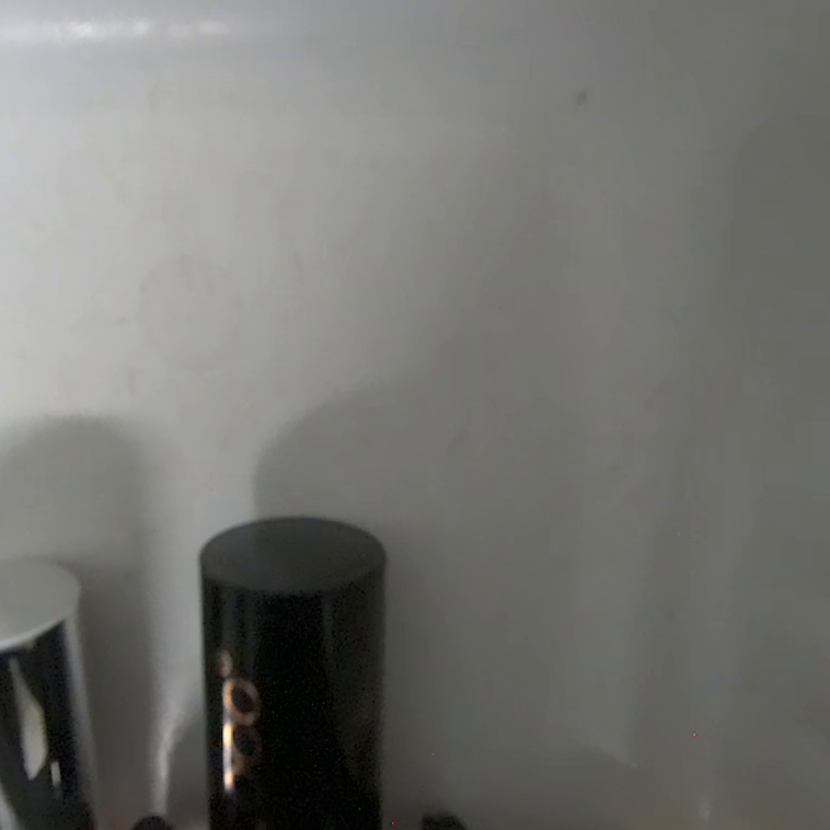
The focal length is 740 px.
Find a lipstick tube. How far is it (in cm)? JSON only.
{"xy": [291, 577], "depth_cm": 7.4}
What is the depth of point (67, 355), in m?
0.082
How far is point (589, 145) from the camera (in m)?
0.070
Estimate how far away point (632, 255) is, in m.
0.073
